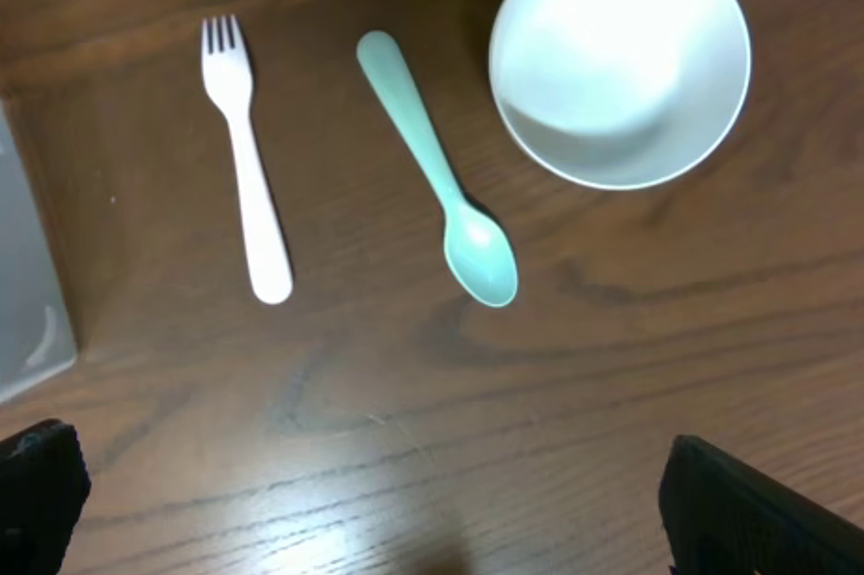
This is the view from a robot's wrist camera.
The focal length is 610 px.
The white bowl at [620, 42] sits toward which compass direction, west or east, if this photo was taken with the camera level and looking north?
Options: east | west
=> east
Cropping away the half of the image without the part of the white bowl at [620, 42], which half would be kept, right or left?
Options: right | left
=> right
